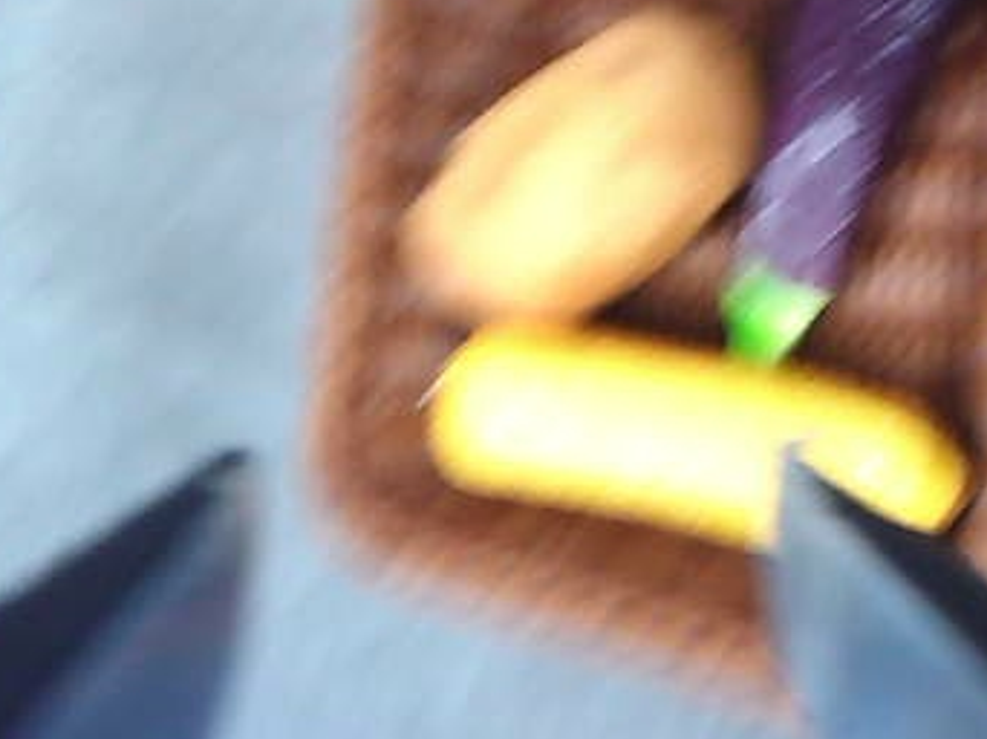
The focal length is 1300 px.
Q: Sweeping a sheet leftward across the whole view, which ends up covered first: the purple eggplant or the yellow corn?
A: the purple eggplant
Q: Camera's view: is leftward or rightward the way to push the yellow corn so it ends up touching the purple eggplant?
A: rightward
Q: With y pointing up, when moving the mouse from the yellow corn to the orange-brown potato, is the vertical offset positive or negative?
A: positive
